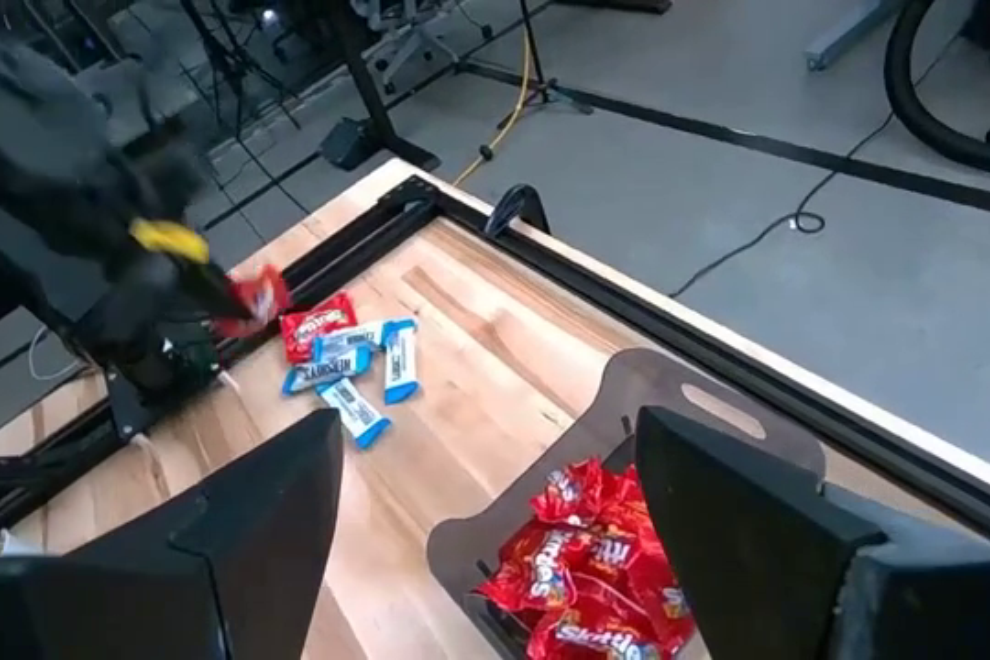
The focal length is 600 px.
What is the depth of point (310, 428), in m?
0.096
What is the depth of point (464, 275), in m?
0.629
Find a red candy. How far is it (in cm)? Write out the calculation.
Position in the image: (308, 323)
Edge pixels: (286, 342), (353, 314)
Span in the image = sqrt((353 - 286)^2 + (342 - 314)^2) = 73 px
True span ≈ 7.8 cm
Depth = focal length * true span / span in the image = 600 * 7.8 / 73 = 64.1 cm
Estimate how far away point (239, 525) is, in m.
0.065
